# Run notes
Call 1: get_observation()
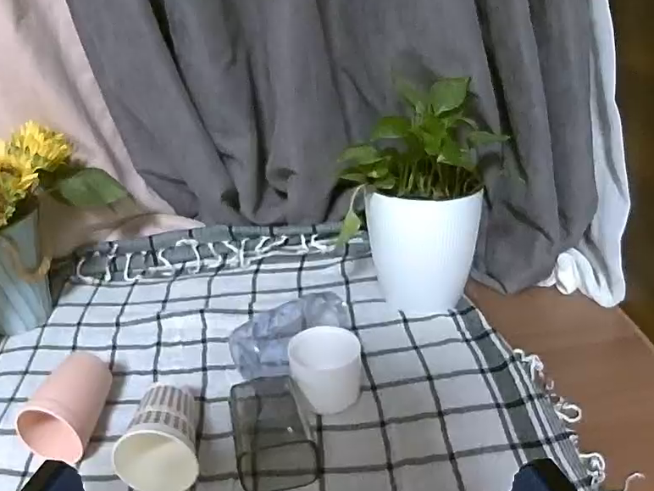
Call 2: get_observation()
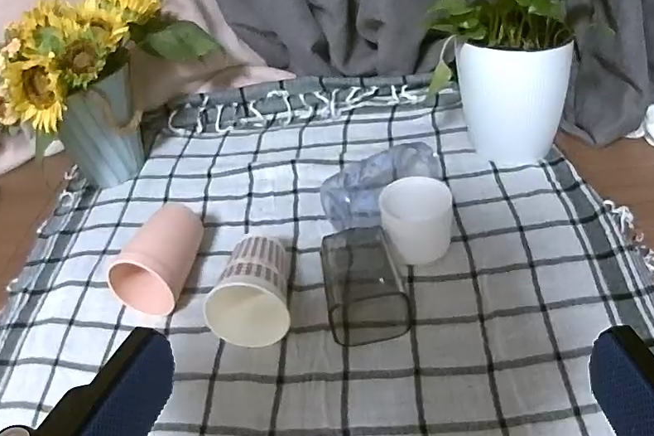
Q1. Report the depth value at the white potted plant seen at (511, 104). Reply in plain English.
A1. About 0.557 metres from the camera.

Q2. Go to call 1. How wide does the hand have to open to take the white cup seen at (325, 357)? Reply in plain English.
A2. Close to 0.067 metres.

